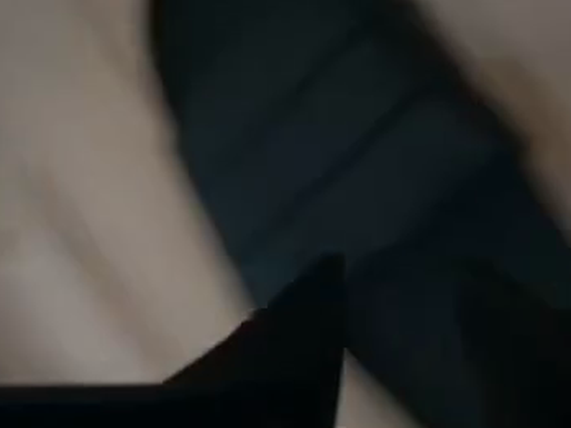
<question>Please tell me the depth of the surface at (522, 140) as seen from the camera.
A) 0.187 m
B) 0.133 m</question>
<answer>A</answer>
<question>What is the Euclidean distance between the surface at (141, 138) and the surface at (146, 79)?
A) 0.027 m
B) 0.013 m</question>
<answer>A</answer>
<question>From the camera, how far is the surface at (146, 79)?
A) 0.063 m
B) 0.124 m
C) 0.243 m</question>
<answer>C</answer>
